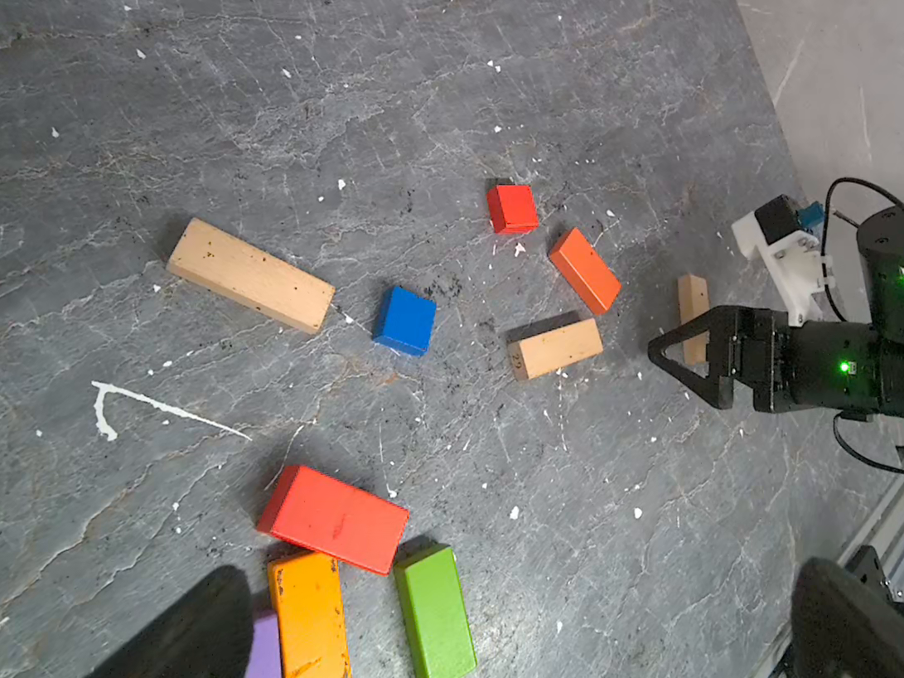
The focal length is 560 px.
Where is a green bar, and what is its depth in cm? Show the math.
Position in the image: (428, 573)
Opposite edges: (406, 628), (466, 615)
Size in pixels = √((466 − 406)² + (628 − 615)²) = 61 px
True size ≈ 3.2 cm
Distance from the camera = focal length × true size / size in pixels = 560 × 3.2 / 61 = 29.4 cm
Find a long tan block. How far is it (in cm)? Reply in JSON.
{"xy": [229, 267], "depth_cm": 27.6}
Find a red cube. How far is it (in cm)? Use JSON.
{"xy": [511, 200], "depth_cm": 39.6}
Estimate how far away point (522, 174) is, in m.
0.429
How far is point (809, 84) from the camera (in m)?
0.756
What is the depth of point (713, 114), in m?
0.634
